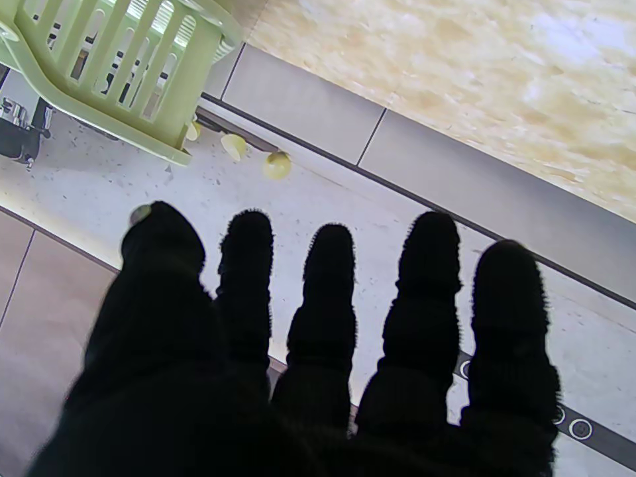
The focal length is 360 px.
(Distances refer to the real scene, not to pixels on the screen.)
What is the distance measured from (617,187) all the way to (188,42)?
0.46 m

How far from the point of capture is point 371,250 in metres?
0.54

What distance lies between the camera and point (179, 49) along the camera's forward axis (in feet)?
1.10

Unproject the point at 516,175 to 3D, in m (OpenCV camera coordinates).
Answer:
(0.283, -0.090, 0.512)

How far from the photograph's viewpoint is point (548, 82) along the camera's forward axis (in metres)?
0.28

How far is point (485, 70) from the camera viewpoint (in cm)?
30.3

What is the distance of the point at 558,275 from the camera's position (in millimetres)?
509

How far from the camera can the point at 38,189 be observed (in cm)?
61.4

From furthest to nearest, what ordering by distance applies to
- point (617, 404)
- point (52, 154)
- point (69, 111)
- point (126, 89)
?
point (52, 154)
point (617, 404)
point (126, 89)
point (69, 111)

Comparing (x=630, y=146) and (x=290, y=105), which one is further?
(x=290, y=105)

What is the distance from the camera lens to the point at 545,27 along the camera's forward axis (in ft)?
0.74

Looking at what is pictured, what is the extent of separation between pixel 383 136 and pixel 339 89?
96 mm

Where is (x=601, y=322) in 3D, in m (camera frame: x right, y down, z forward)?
(0.405, 0.119, 0.503)

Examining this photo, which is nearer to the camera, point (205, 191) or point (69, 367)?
point (205, 191)

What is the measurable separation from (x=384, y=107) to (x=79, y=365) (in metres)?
0.68

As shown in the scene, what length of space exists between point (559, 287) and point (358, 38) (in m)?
0.43

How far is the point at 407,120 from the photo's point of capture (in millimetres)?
526

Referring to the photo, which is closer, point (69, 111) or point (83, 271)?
point (69, 111)

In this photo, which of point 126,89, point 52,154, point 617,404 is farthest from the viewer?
point 52,154

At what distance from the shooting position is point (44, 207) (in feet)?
2.02

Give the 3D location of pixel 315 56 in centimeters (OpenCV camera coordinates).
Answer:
(-0.4, -22.8, 45.9)

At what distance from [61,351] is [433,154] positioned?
27.99 inches

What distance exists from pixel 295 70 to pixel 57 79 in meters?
0.34
